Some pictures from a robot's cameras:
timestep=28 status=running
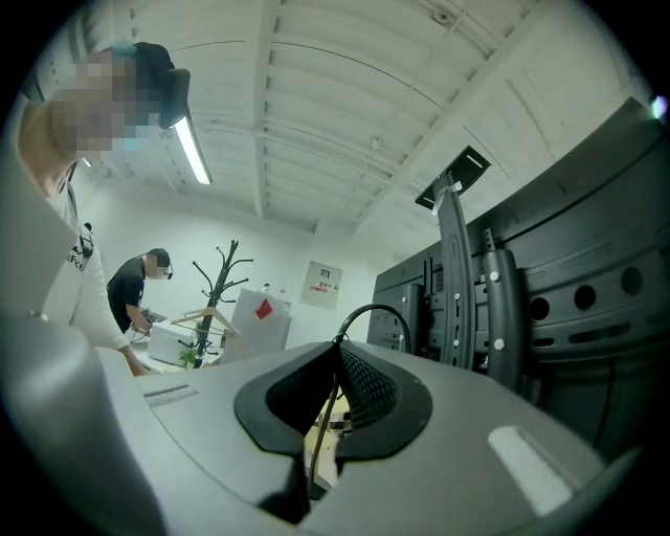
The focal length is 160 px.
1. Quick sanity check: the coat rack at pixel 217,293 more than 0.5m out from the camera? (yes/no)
yes
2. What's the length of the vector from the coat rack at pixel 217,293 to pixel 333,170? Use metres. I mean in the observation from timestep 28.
1.61
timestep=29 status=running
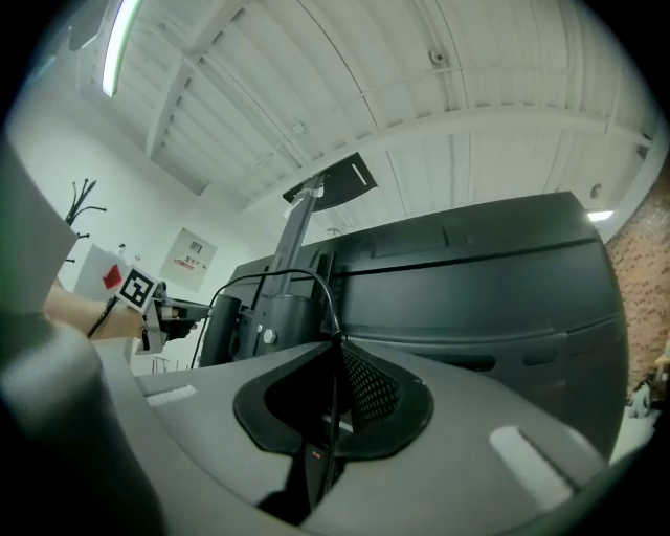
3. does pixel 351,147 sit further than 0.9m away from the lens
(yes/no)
yes
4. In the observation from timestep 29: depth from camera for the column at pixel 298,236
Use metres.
0.26
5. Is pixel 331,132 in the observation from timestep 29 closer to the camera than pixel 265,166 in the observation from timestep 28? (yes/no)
yes
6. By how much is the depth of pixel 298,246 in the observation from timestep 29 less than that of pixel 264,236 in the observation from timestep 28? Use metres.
1.95
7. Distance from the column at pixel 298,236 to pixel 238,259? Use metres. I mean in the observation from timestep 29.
2.03
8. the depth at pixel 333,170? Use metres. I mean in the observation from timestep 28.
1.58
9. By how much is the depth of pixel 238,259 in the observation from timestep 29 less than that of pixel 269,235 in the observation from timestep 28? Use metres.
0.35
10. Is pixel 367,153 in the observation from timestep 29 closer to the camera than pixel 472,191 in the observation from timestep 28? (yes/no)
yes
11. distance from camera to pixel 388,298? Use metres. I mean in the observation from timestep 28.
0.68
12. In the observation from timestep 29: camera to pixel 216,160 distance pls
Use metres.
1.32
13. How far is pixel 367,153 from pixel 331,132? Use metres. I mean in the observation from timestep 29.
0.37
